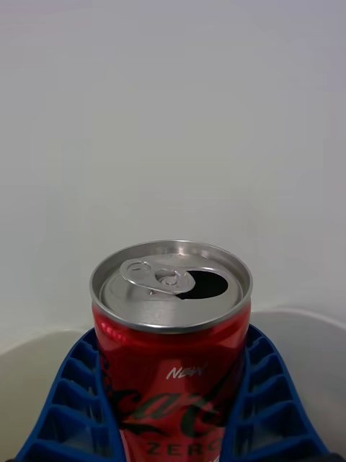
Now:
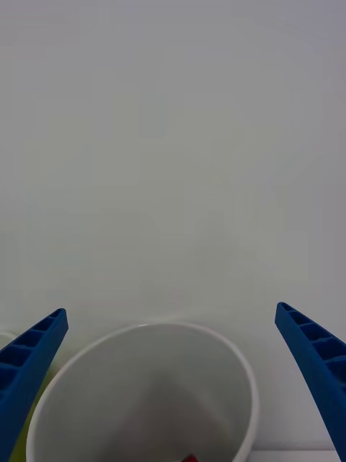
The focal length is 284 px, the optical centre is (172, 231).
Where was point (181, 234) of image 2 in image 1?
[279, 199]
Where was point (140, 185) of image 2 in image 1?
[230, 146]
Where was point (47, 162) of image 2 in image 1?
[121, 132]
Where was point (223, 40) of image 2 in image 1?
out of view
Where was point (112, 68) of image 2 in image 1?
[191, 6]
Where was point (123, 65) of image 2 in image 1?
out of view
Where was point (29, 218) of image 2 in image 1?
[106, 197]
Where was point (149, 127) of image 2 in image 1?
[238, 73]
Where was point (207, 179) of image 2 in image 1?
[312, 129]
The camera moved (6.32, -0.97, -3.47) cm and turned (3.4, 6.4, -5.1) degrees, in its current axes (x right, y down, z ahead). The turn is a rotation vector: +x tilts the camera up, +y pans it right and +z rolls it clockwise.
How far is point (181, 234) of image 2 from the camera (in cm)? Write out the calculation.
Same point in image 1: (279, 199)
Lens distortion: small
With the camera's turn undone = (279, 199) rotated by (-3.4, -6.4, 5.1) degrees = (245, 225)
Shift in x = 245 - 181 = 64 px
Pixels from centre = 245 - 172 = 73 px
Depth = (focal length * move right - pixels from centre * move ahead) / shift = (284 * 6.32 - 73 * (-3.47)) / 64 = (1794.88 - (-253.31)) / 64 = 2048.19 / 64 = 32.0 cm
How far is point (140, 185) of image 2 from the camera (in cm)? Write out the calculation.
Same point in image 1: (230, 146)
Lens distortion: small
With the camera's turn undone = (230, 146) rotated by (-3.4, -6.4, 5.1) degrees = (203, 169)
Shift in x = 203 - 140 = 63 px
Pixels from centre = 203 - 172 = 31 px
Depth = (focal length * move right - pixels from centre * move ahead) / shift = (284 * 6.32 - 31 * (-3.47)) / 63 = (1794.88 - (-107.57)) / 63 = 1902.45 / 63 = 30.2 cm
